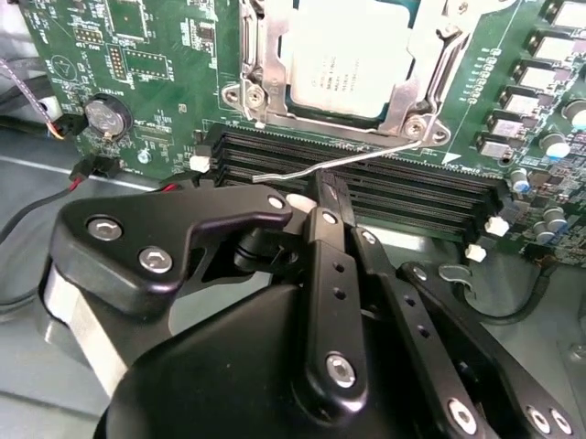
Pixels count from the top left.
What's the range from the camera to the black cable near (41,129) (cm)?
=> From the viewpoint of this photo, the black cable near (41,129) is 22.4 cm away.
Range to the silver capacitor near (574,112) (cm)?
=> The camera is separated from the silver capacitor near (574,112) by 13.4 cm.
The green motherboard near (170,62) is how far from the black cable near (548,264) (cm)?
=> A straight line from the black cable near (548,264) to the green motherboard near (170,62) would be 20.3 cm long.
